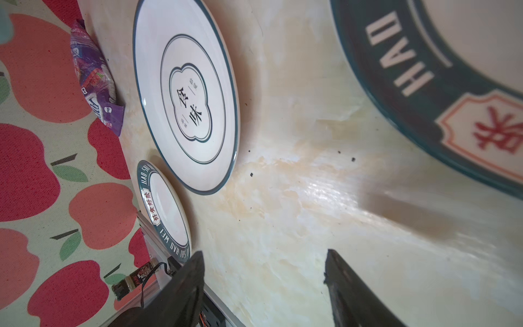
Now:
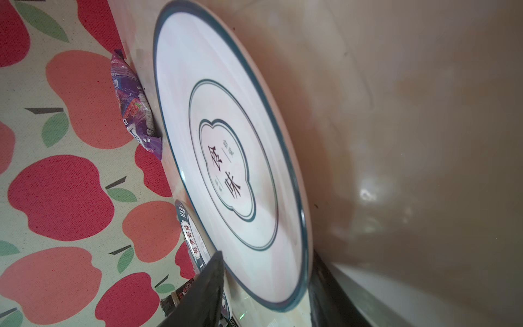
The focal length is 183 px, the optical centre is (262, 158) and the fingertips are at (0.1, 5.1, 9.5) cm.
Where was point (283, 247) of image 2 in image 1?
[226, 146]
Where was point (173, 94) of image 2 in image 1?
[148, 51]
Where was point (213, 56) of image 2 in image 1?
[187, 13]
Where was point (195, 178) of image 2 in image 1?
[163, 126]
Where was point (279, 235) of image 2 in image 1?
[225, 138]
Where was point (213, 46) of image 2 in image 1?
[190, 3]
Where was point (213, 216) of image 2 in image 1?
[177, 154]
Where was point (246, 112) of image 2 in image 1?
[206, 51]
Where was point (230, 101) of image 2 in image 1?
[196, 46]
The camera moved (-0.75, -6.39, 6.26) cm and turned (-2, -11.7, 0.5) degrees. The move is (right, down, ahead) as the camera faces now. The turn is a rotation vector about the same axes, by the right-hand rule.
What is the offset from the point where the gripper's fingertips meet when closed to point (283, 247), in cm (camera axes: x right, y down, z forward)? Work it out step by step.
Same point in image 1: (226, 146)
Lens distortion: small
Without the rotation = (226, 146) rotated by (2, 11.7, -0.5) degrees = (264, 140)
Disparity in y = 140 - 247 = -107 px
Pixels from centre = 140 - 158 = -18 px
Depth = (focal length · move down - pixels from centre · move ahead) / disparity = (183 · (-6.39) - (-18) · 6.26) / (-107) = (-1169.37 - (-112.68)) / (-107) = -1056.69 / (-107) = 9.9 cm
Right of the camera ≈ 1.2 cm
Down from the camera ≈ 4.5 cm
Offset = (right, down, depth) - fingertips = (1.2, 4.5, 9.9) - (0.1, 5.1, 9.5) = (1.1, -0.6, 0.4) cm
Between the fingers? maybe
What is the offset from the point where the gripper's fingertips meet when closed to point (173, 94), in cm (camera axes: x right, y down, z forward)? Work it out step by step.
Same point in image 1: (148, 51)
Lens distortion: small, but non-square pixels can throw off triangulation
Depth by eye ≈ 15.9 cm
Right of the camera ≈ -7.7 cm
Down from the camera ≈ -5.2 cm
Offset = (right, down, depth) - fingertips = (-7.7, -5.2, 15.9) - (0.1, 5.1, 9.5) = (-7.8, -10.3, 6.4) cm
Between the fingers? no
